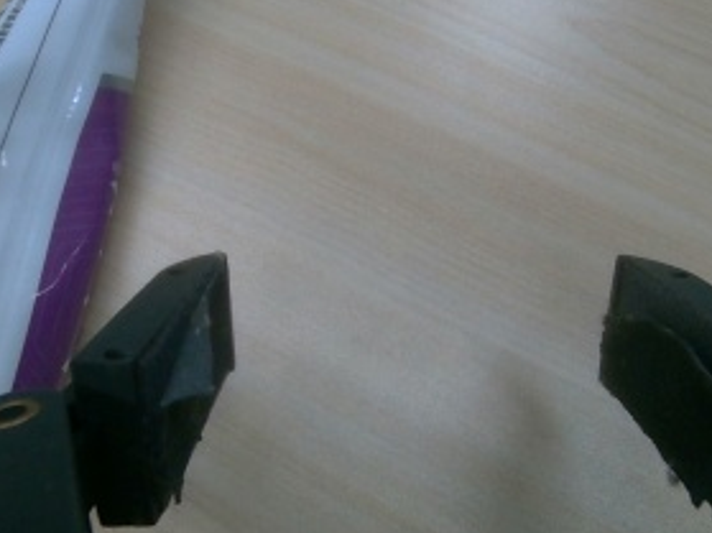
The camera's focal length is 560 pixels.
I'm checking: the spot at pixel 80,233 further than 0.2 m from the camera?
no

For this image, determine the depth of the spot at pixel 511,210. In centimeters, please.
14.3 cm

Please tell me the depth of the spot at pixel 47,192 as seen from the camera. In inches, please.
4.6 in

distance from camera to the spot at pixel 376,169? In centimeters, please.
14.7 cm

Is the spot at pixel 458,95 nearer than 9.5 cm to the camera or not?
no

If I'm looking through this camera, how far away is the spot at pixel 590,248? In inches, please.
5.5 in

